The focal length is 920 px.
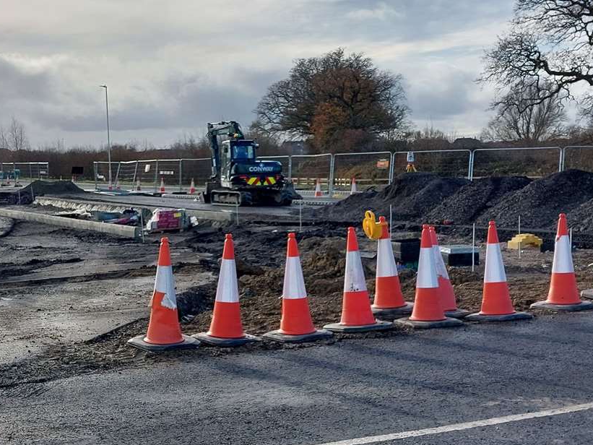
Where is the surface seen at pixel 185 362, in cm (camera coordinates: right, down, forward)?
(-87, 110, 716)

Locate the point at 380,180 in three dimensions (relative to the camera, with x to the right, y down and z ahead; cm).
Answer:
(338, -169, 3911)

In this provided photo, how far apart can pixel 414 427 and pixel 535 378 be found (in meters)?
1.65

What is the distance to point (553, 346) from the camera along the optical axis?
787cm

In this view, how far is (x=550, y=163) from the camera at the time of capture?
32.3 metres

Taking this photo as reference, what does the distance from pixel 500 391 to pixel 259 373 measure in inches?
66.0

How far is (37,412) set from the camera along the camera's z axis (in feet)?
18.5

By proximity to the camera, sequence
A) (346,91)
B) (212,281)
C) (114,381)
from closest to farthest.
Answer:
(114,381), (212,281), (346,91)

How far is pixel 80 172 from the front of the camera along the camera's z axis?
67.1 meters

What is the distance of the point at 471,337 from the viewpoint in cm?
824

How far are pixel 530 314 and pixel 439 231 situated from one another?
11.5 metres

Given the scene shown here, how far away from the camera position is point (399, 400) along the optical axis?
603 cm

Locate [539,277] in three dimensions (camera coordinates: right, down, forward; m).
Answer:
(3.04, 0.70, 12.22)

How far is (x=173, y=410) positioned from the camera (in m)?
5.71

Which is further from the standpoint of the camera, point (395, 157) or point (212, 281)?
point (395, 157)

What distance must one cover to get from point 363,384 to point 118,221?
16096 millimetres

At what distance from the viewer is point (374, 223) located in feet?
31.0

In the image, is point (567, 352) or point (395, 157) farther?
point (395, 157)

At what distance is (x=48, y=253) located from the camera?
16.7 meters

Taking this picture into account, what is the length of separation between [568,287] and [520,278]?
2398mm

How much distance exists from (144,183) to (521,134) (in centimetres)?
2129

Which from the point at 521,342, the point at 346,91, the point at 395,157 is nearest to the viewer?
the point at 521,342

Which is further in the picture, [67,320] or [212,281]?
[212,281]
